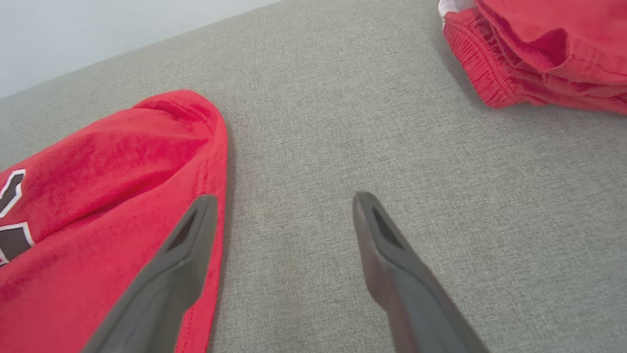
From where this photo was taken, how far away is the surface at (65, 197)? Tell me briefly.

218 mm, roughly.

From where this photo was taken, how far away is the surface at (464, 37)? Tell me briefly.

232 mm, roughly.

From where this photo was taken, how far away is the surface at (483, 136)? Tell me briefly.

219 mm, roughly.

